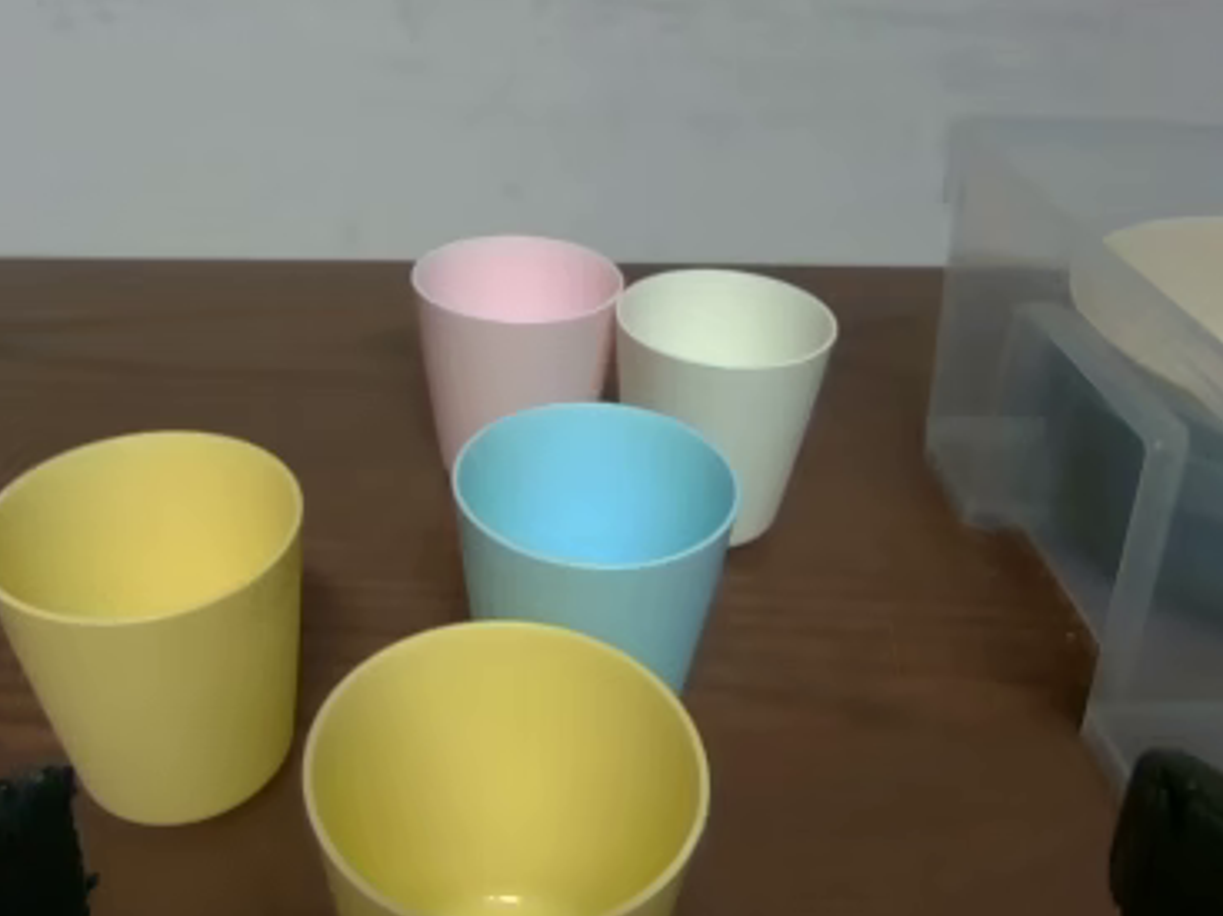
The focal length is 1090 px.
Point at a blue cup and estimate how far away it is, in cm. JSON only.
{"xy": [594, 491], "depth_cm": 32.2}
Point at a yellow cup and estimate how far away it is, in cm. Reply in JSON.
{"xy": [138, 547], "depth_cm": 29.3}
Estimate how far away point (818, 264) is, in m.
0.616
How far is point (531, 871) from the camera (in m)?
0.263
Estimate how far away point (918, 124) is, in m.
0.574
